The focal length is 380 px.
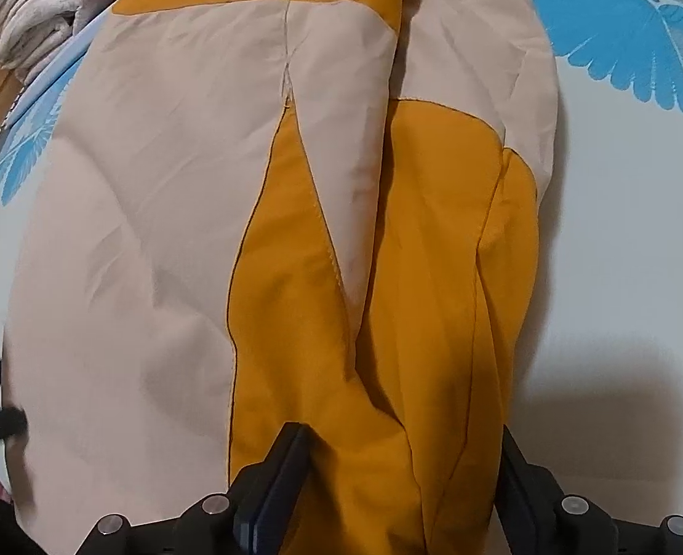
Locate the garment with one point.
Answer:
(157, 235)

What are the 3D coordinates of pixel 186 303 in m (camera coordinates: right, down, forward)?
(-0.079, 0.011, 0.181)

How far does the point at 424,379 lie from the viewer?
97 mm

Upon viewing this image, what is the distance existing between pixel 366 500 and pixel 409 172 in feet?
0.35

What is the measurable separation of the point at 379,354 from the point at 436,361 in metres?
0.02

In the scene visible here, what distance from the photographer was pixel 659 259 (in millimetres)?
119

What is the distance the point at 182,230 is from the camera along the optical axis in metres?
0.19

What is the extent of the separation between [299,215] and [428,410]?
82 millimetres

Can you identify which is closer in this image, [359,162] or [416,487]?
[416,487]

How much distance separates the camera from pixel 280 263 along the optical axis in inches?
5.16

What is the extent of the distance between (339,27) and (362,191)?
89 millimetres

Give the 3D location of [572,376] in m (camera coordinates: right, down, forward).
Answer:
(0.087, 0.036, 0.121)

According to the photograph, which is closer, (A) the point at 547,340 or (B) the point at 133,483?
(A) the point at 547,340

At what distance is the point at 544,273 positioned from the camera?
13.7 centimetres

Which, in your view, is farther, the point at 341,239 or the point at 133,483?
the point at 133,483

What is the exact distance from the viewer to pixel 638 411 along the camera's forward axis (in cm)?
10.6

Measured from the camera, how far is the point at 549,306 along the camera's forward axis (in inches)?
5.21

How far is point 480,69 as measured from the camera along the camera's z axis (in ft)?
0.47
